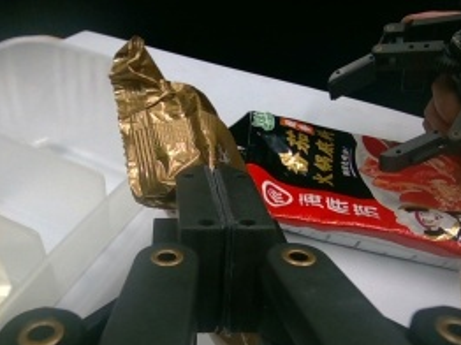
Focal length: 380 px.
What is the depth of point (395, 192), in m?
0.301
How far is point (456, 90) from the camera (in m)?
0.278
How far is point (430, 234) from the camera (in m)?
0.261
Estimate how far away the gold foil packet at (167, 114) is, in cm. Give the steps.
Real size ≈ 3.3 cm
Edge pixels: (123, 140), (202, 94)
Apparent size = √((202 − 123)² + (140 − 94)²) = 91 px
Distance = focal length × real size ÷ apparent size = 380 × 3.3 ÷ 91 = 13.8 cm
